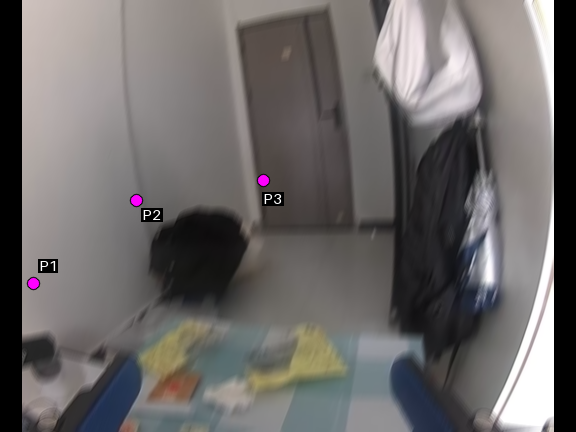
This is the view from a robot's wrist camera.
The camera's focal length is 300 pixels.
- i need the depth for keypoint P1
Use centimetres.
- Approximately 73.4 cm
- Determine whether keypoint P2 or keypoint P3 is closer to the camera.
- Keypoint P2
